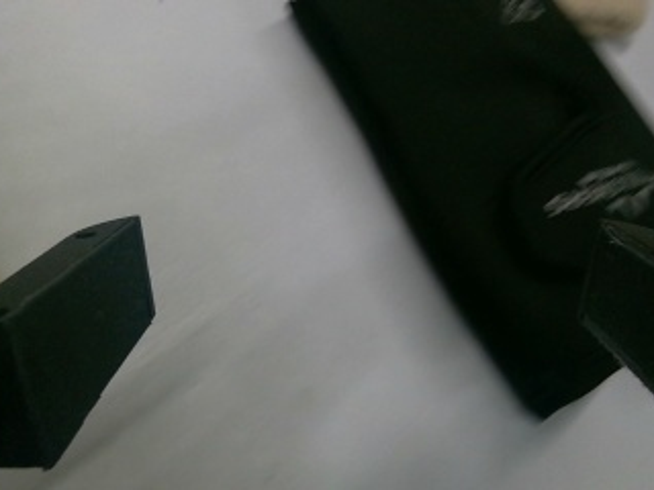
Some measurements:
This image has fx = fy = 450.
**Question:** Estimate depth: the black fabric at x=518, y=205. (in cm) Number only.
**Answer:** 16.1

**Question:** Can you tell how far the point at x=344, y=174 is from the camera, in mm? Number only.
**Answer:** 162

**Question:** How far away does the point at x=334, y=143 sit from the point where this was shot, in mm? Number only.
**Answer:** 167

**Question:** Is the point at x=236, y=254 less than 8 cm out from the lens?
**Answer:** No.

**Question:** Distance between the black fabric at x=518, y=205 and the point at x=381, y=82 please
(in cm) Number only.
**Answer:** 7.3

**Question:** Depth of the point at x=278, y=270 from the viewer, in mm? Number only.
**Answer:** 142

